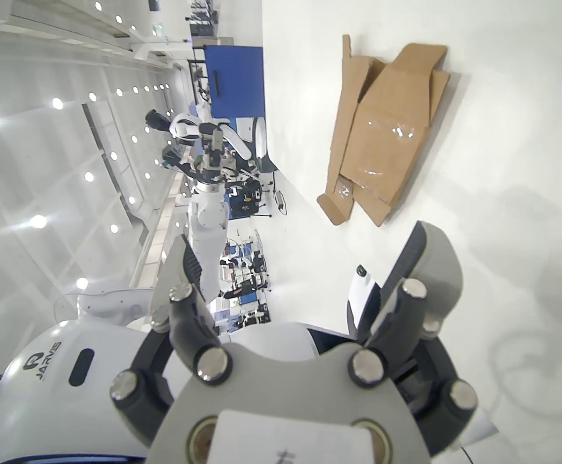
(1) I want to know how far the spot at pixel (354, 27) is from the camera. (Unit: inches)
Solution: It's roughly 9.7in from the lens.
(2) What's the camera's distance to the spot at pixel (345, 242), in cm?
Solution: 33.3cm, roughly.
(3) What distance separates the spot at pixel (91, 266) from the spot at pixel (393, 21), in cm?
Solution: Around 560.5cm.
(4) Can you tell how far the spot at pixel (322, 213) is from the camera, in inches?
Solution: The spot at pixel (322, 213) sits about 15.5in away.
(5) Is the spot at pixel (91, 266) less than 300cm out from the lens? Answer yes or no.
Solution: No.
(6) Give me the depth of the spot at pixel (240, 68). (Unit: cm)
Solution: I'd say 128.0cm.
